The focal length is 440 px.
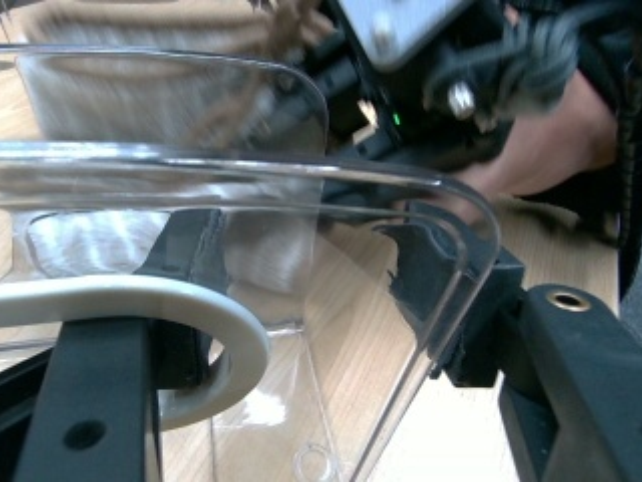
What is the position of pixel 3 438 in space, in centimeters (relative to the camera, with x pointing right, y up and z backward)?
(-4.6, -2.8, -5.8)

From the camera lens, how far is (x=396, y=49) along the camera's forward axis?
102 mm

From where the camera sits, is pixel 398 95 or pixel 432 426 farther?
pixel 432 426

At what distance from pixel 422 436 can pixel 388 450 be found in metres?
0.016

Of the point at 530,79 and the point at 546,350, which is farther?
the point at 530,79

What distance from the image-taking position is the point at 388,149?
15.9 cm

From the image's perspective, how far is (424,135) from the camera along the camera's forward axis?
154mm

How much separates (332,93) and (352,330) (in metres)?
0.107

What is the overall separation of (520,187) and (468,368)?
0.397ft

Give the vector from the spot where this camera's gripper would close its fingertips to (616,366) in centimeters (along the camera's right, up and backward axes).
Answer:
(4.0, -1.5, 4.9)

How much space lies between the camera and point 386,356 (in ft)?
0.654

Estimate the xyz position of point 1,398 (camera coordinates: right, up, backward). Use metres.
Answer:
(-0.049, -0.024, -0.062)

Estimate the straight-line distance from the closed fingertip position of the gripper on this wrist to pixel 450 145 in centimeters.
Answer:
6.8

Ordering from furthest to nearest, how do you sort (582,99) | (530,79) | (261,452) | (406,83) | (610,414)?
(582,99) > (261,452) > (406,83) > (530,79) > (610,414)

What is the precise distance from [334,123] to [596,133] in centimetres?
11.7

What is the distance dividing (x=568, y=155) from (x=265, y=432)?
0.568 ft

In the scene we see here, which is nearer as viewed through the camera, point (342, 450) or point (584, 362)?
point (584, 362)

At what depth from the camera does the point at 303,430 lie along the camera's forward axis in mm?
173

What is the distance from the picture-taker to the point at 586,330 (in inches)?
2.76

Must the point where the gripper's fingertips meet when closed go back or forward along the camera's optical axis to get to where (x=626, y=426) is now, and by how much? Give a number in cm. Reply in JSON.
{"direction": "back", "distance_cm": 5.8}

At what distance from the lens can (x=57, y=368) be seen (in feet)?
0.188

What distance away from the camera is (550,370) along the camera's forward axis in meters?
0.067

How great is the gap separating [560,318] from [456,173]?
0.099 meters

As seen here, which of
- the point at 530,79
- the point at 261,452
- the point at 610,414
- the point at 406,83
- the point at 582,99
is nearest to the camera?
the point at 610,414

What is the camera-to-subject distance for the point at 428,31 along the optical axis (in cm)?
10.4

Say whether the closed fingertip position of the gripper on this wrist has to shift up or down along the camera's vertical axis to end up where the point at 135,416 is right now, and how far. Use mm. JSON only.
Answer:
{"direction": "down", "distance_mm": 19}

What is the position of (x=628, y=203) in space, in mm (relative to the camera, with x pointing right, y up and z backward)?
(161, 20, -242)
